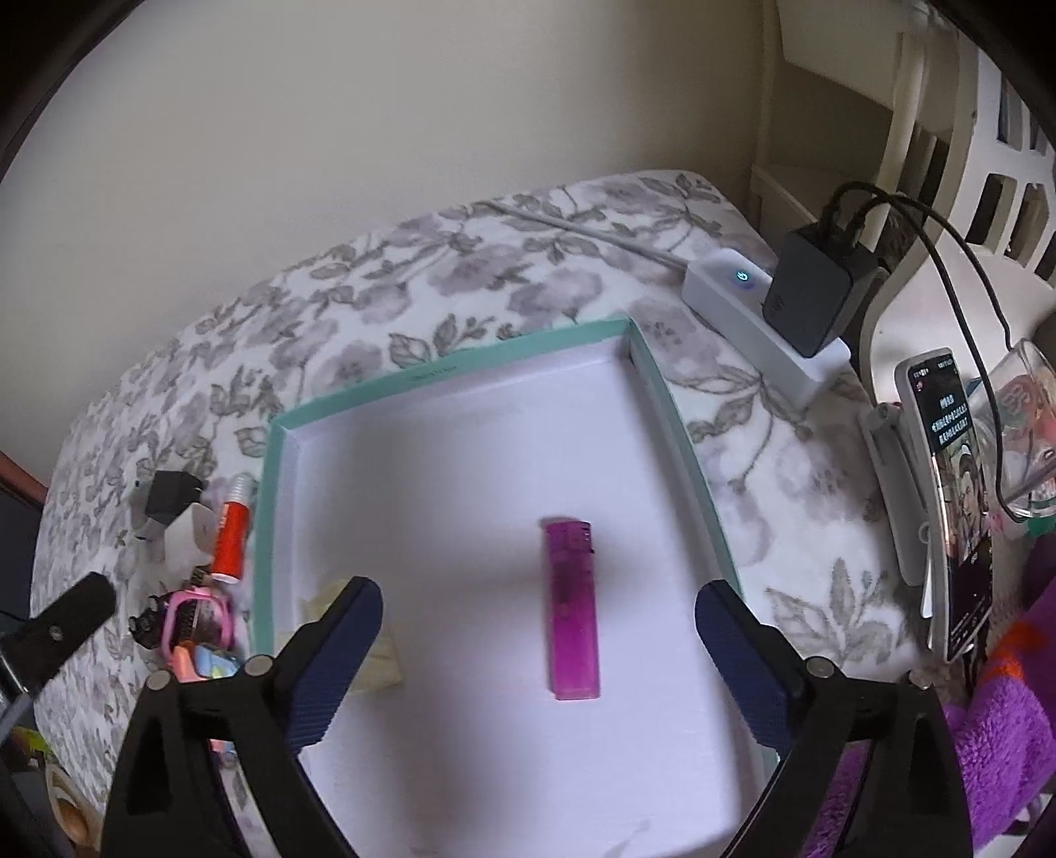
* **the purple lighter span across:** 0.019 meters
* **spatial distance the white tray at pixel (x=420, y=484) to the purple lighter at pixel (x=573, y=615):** 0.109 meters
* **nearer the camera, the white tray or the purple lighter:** the purple lighter
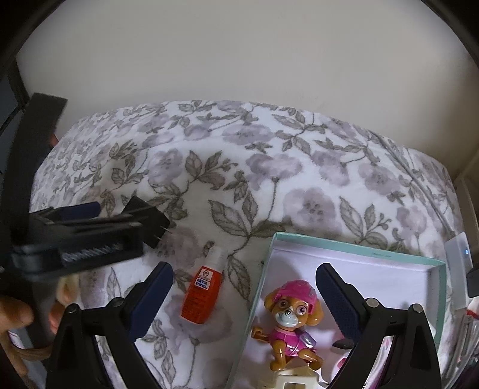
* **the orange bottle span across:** 0.025 meters
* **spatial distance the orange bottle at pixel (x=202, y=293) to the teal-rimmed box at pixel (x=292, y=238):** 0.091 meters
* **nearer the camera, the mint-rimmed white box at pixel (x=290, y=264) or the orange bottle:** the orange bottle
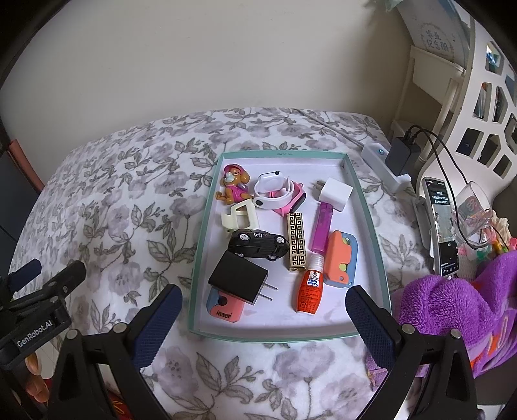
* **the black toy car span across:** 0.033 meters
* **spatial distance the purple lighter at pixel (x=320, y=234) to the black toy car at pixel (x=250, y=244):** 0.099 meters
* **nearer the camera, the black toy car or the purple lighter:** the black toy car
